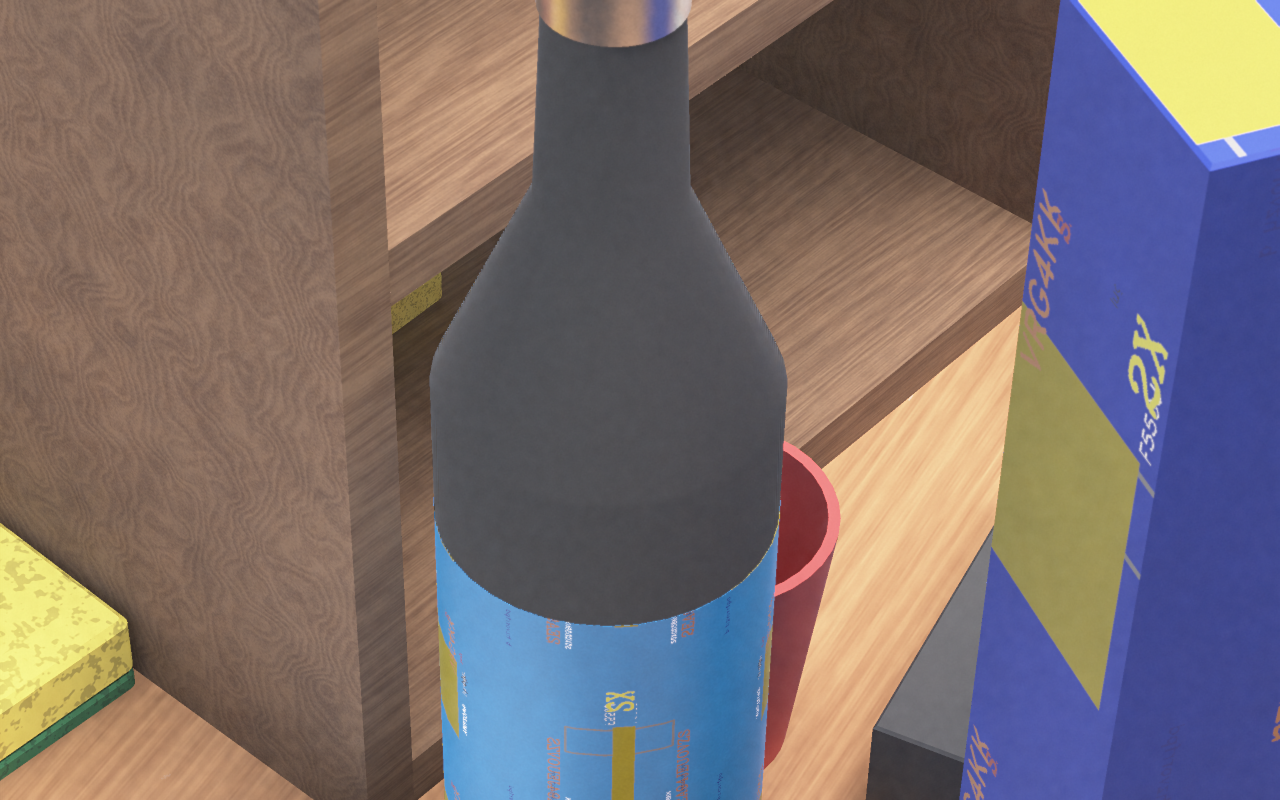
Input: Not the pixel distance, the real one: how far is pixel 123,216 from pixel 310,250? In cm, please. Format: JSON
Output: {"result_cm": 6.9}
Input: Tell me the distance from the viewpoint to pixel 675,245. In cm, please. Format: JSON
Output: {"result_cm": 65.0}
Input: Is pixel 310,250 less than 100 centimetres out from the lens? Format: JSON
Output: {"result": true}
